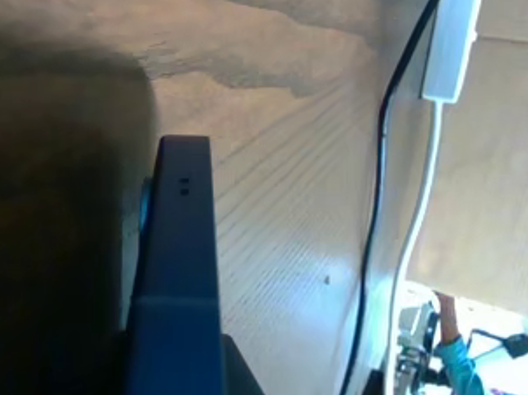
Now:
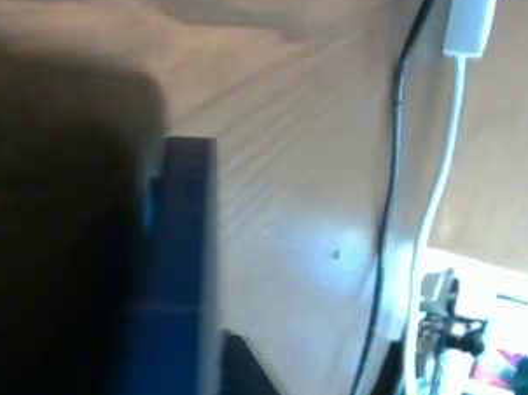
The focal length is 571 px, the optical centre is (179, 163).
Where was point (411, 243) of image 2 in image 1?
[391, 277]
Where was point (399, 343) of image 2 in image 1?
[379, 372]
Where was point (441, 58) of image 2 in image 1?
[421, 102]
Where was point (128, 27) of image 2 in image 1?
[194, 93]
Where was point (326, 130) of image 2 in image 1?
[323, 169]
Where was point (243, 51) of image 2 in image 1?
[266, 106]
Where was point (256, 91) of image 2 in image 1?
[273, 138]
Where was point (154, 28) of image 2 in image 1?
[210, 93]
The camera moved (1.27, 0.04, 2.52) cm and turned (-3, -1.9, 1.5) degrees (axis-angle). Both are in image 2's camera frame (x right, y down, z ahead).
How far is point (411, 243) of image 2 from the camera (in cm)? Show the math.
Match in image 1: (391, 277)
Lens distortion: small
Without the rotation = (391, 277) rotated by (3, 1.9, -1.5) degrees = (413, 242)
Parallax in x = 413 − 411 = 2 px, too small to triangulate
Depth by eye ≈ 47.4 cm
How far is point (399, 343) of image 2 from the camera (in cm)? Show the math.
Match in image 1: (379, 372)
Lens distortion: small
Without the rotation = (379, 372) rotated by (3, 1.9, -1.5) degrees = (402, 336)
Parallax in y = 336 − 343 = -7 px, too small to triangulate
Depth by eye ≈ 56.9 cm
